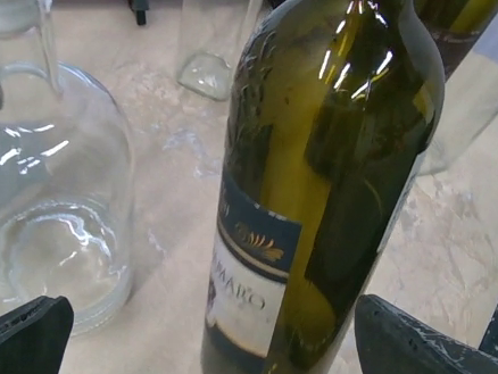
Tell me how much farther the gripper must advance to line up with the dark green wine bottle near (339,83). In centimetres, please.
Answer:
Approximately 4.4 cm.
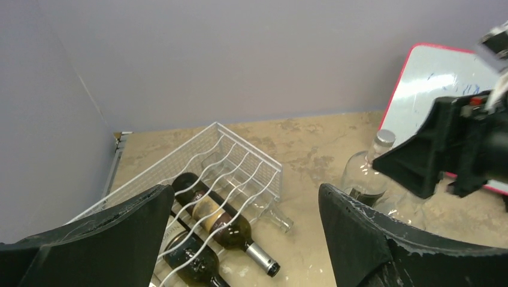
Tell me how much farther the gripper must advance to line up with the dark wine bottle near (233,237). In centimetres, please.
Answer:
Approximately 12.5 cm.
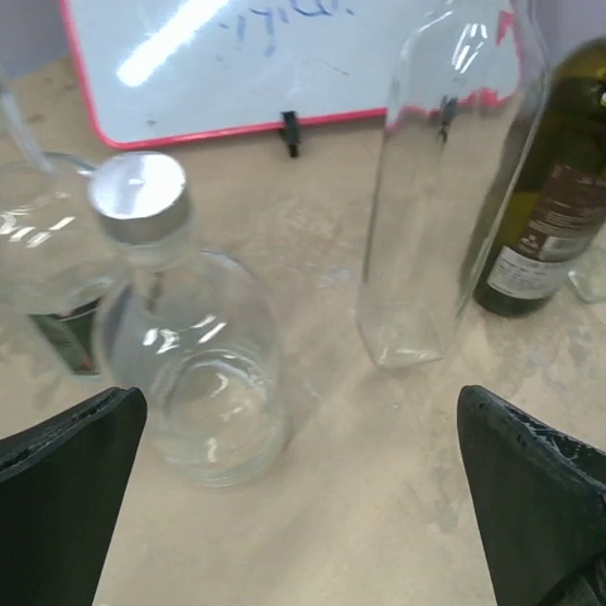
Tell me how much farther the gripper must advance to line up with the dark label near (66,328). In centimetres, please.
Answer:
Approximately 11.7 cm.
